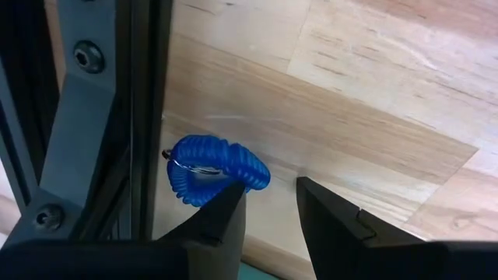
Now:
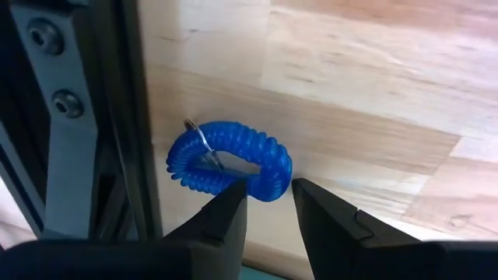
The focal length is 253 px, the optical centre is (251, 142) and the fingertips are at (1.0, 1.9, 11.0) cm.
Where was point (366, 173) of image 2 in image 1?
[376, 175]
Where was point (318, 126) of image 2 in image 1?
[338, 121]
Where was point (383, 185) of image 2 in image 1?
[390, 189]
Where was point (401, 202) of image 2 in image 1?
[406, 209]
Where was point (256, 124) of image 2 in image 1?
[275, 111]
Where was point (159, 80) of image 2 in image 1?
[182, 52]
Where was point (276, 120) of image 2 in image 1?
[297, 109]
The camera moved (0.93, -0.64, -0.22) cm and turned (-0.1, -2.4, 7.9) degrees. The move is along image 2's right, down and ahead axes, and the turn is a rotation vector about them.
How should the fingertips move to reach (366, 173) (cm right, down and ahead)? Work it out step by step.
Match in image 1: (376, 175)
Lens distortion: small
Corrected for the turn = (376, 175) rotated by (0.1, 2.4, -7.9) degrees = (393, 157)
Disparity in x = 393 - 366 = 27 px
Pixels from centre = 393 - 251 = 142 px
Depth = (focal length * move right - pixels from centre * move ahead) / disparity = (253 * 0.93 - 142 * (-0.22)) / 27 = (235.29 - (-31.24)) / 27 = 266.53 / 27 = 9.9 cm
Right of the camera = (x - centre x) * depth / focal length = (366 - 251) * 9.9 / 253 = 4.5 cm
Down from the camera = (y - centre y) * depth / focal length = (173 - 142) * 9.9 / 253 = 1.2 cm
From the fingertips = (right, down, depth) - fingertips = (4.5, 1.2, 9.9) - (1.0, 1.9, 11.0) = (3.5, -0.7, -1.1) cm
Between the fingers? maybe
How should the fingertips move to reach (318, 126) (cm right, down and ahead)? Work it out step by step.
Match in image 1: (338, 121)
Lens distortion: small
Corrected for the turn = (338, 121) rotated by (0.1, 2.4, -7.9) degrees = (346, 108)
Disparity in x = 346 - 318 = 28 px
Pixels from centre = 346 - 251 = 95 px
Depth = (focal length * move right - pixels from centre * move ahead) / disparity = (253 * 0.93 - 95 * (-0.22)) / 28 = (235.29 - (-20.9)) / 28 = 256.19 / 28 = 9.1 cm
Right of the camera = (x - centre x) * depth / focal length = (318 - 251) * 9.1 / 253 = 2.4 cm
Down from the camera = (y - centre y) * depth / focal length = (126 - 142) * 9.1 / 253 = -0.6 cm
From the fingertips = (right, down, depth) - fingertips = (2.4, -0.6, 9.1) - (1.0, 1.9, 11.0) = (1.4, -2.5, -1.9) cm
Between the fingers? no
